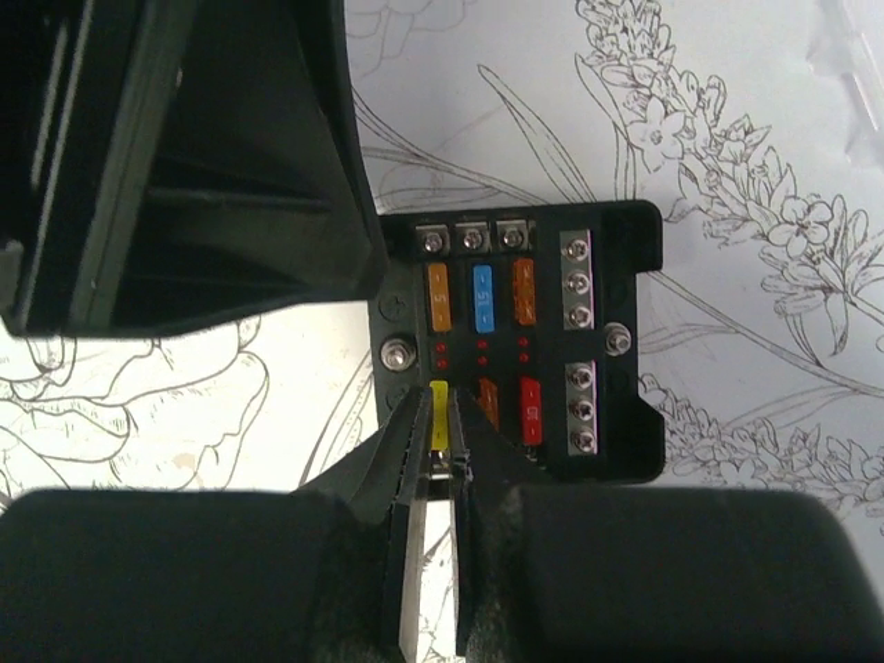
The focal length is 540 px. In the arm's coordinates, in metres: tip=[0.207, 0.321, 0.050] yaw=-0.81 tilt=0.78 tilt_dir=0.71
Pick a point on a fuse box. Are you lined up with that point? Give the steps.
Fuse box: pixel (518, 339)
Going straight down, the gripper lands at: (425, 399)
Gap right in the picture ≈ 0.028 m
Gap up in the picture ≈ 0.015 m
Picture right, in the arm's axes = (cos(yaw), sin(yaw)) = (cos(-0.81), sin(-0.81)) = (0.689, -0.724)
Picture up, in the arm's axes = (-sin(yaw), cos(yaw)) = (0.724, 0.689)
Move = gap right × picture right + gap up × picture up = 0.028 × (0.689, -0.724) + 0.015 × (0.724, 0.689) = (0.030, -0.010) m
Goal = tip + move = (0.207, 0.321) + (0.030, -0.010) = (0.237, 0.311) m
Distance to move = √(0.030² + (-0.010)²) = 0.032 m
Lined up (within 0.02 m)? 0.032 ≥ 0.02, so no
